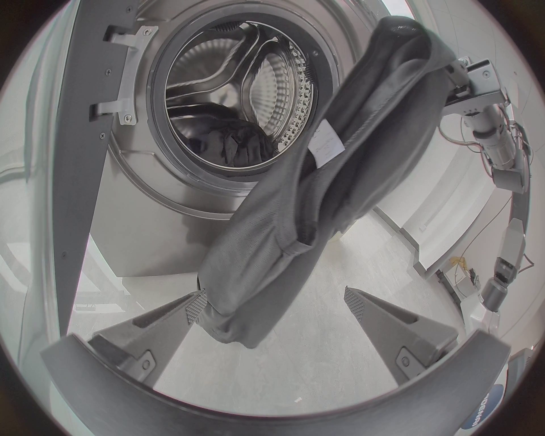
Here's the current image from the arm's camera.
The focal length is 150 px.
| lens-to-surface at x=177, y=220 distance | 257 mm |
| true distance the surface at x=177, y=220 to the surface at x=294, y=346 | 461 mm |
| camera range to the surface at x=199, y=159 | 262 mm |
| the surface at x=318, y=342 distance to camera | 373 mm |
| the surface at x=294, y=346 vs the surface at x=348, y=239 nearer camera | the surface at x=294, y=346 |
| the surface at x=307, y=305 to the surface at x=199, y=159 straight line | 550 mm |
| the surface at x=307, y=305 range from camera | 473 mm |
